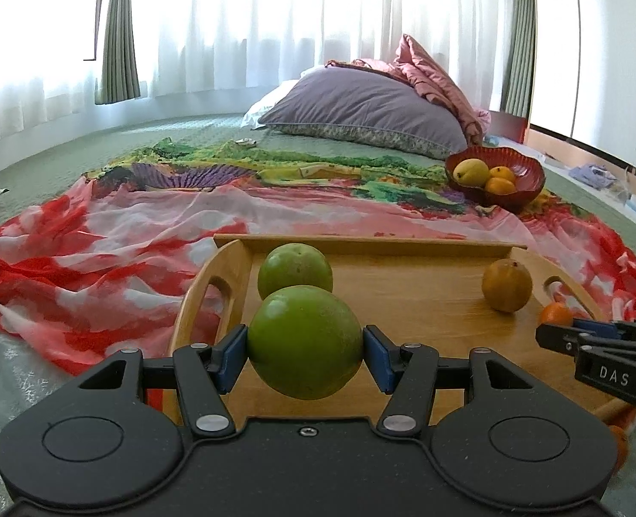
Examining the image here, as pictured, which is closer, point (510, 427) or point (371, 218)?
point (510, 427)

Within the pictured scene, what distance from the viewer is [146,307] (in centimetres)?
22.8

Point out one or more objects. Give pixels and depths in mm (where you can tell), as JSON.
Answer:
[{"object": "colourful cloth", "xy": [117, 240]}, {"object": "red bowl", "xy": [523, 184]}, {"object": "purple pillow", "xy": [365, 107], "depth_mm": 885}, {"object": "wooden tray", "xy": [416, 300], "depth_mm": 274}, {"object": "green fruit", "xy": [305, 341], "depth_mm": 120}, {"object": "yellow fruit", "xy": [472, 172], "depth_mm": 540}]

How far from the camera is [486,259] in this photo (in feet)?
1.116

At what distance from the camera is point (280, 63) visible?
1387 millimetres

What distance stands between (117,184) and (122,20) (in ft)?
4.382

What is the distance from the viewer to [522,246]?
345 millimetres

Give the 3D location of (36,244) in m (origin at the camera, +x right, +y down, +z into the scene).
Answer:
(-0.361, -0.016, 0.291)

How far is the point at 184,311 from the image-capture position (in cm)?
19.7

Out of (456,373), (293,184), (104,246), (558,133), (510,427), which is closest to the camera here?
(510,427)

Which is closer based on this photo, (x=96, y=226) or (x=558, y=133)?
(x=96, y=226)

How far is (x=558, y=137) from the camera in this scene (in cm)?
116.0

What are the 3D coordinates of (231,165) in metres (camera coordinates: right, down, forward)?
(-0.160, -0.173, 0.563)

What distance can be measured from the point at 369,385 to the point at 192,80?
1711mm

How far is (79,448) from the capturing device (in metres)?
0.041

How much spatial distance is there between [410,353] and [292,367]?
47mm

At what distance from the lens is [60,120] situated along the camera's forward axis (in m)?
0.979

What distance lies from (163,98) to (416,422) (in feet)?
6.076
